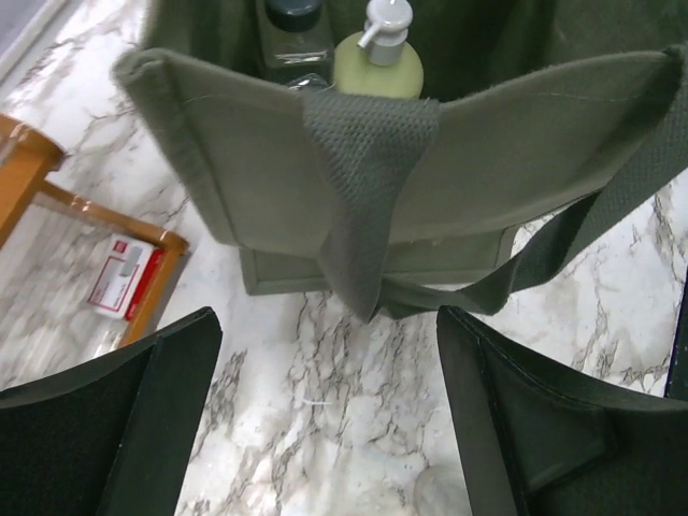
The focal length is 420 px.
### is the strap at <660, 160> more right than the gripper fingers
Yes

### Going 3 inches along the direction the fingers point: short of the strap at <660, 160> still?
No

